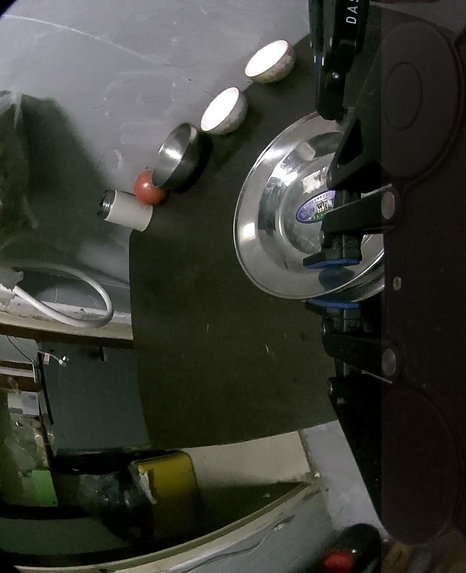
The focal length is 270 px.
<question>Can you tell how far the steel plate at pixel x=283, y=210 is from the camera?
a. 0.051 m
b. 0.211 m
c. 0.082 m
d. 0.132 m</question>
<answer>b.</answer>
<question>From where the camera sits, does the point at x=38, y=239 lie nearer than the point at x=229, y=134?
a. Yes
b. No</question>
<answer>b.</answer>
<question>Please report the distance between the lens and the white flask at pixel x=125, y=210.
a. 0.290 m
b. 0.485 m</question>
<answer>b.</answer>
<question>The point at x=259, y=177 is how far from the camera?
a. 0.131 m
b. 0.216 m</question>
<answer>b.</answer>
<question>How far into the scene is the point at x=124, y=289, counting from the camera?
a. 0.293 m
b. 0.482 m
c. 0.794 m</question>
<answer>c.</answer>
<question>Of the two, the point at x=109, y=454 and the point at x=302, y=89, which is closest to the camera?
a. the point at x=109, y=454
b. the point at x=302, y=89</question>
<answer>b.</answer>
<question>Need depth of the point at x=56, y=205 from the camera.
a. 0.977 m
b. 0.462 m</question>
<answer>b.</answer>
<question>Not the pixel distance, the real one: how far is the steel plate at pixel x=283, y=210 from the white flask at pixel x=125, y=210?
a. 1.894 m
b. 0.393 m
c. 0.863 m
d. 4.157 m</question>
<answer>b.</answer>
